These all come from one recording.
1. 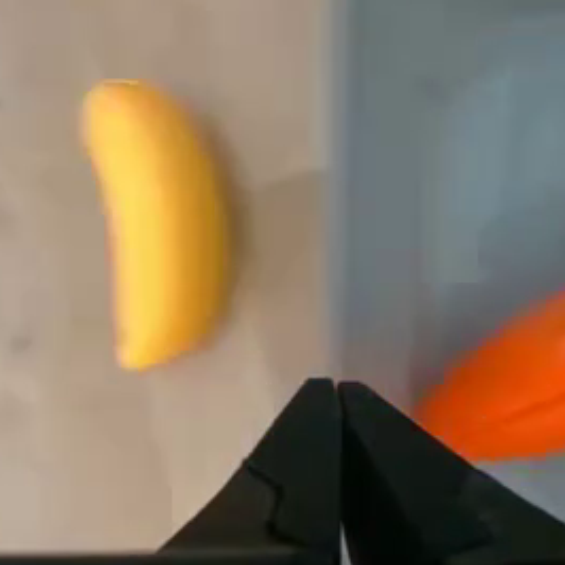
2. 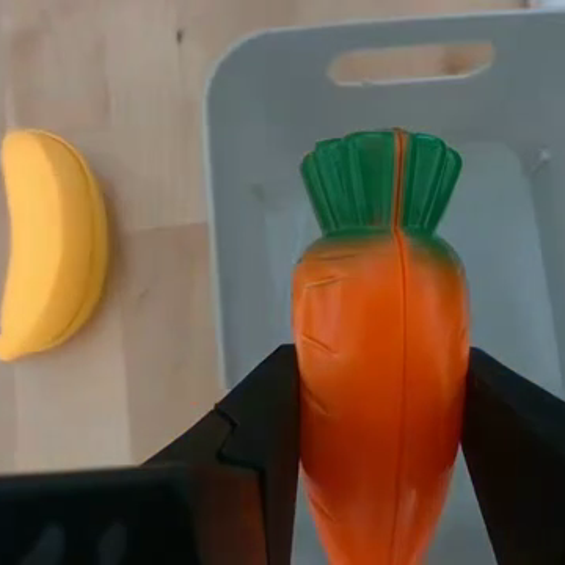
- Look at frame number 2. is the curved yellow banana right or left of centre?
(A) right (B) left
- B
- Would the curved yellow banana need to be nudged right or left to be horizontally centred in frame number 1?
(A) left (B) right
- B
